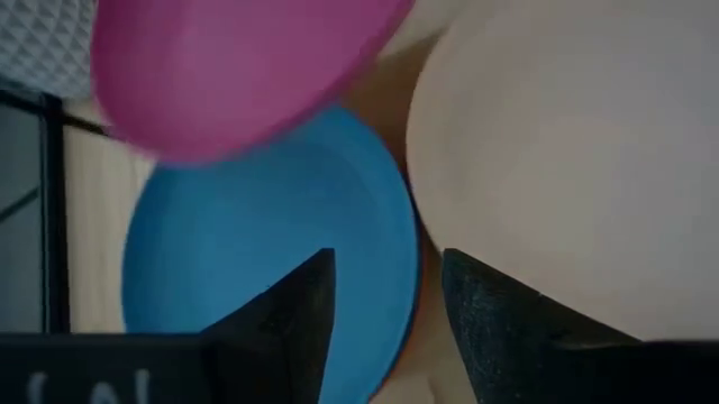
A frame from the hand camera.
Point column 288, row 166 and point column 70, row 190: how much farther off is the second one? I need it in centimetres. The gap is 19.8 centimetres.
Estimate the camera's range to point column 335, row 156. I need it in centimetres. I'd estimate 23.2 centimetres.
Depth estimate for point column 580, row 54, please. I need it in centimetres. The camera is 19.4 centimetres from point column 580, row 54.
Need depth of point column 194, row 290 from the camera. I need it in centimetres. Close to 25.2 centimetres.
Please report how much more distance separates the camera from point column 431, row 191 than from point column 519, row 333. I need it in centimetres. My estimate is 12.2 centimetres.
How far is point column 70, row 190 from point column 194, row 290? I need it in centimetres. 32.3 centimetres
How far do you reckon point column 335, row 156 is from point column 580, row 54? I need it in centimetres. 14.9 centimetres
